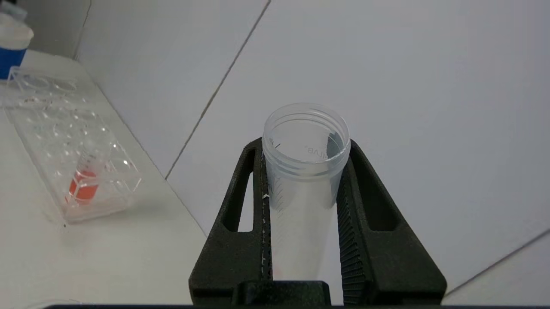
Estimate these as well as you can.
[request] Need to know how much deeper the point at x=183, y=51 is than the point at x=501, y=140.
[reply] 200 millimetres
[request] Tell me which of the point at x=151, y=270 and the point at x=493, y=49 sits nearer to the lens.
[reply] the point at x=493, y=49
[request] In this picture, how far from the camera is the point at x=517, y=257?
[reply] 265 millimetres
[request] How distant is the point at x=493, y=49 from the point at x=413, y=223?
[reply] 189 millimetres
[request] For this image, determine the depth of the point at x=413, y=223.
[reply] 310 millimetres
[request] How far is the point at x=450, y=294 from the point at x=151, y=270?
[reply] 362 millimetres
